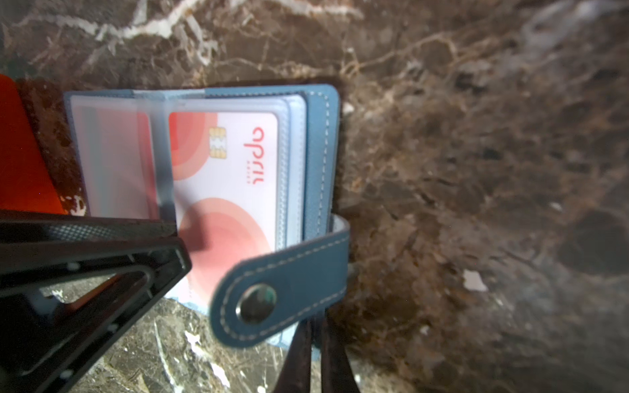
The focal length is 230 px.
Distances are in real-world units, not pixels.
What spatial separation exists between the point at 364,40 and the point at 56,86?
191 mm

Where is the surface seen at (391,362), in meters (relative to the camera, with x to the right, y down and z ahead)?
(0.030, 0.061, 0.087)

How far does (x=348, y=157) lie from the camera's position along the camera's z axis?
0.268ft

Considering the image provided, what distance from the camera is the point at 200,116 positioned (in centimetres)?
9.1

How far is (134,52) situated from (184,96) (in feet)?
0.147

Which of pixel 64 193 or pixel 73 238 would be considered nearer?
pixel 73 238

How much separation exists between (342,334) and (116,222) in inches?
4.19

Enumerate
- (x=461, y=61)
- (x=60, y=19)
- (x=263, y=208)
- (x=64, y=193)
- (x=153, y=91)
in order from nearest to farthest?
(x=461, y=61) < (x=263, y=208) < (x=153, y=91) < (x=60, y=19) < (x=64, y=193)

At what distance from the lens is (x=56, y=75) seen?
14.0 cm

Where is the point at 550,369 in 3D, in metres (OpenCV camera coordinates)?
(0.073, 0.050, 0.068)

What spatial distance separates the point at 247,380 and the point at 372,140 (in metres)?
0.132

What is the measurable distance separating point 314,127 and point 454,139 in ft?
0.143

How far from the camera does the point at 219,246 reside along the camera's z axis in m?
0.099

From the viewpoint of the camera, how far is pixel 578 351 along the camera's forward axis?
0.214 ft

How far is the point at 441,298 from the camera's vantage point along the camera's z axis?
77 mm

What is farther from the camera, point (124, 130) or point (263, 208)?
point (124, 130)

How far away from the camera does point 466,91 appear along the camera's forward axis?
0.217 feet

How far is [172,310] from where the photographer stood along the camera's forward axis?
0.441 ft

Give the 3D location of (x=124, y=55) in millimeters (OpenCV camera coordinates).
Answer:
(-97, -67, 116)

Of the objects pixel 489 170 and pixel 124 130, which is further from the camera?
pixel 124 130

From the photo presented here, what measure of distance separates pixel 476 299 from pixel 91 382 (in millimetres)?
308

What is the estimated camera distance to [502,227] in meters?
0.068

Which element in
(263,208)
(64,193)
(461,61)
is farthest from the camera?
(64,193)
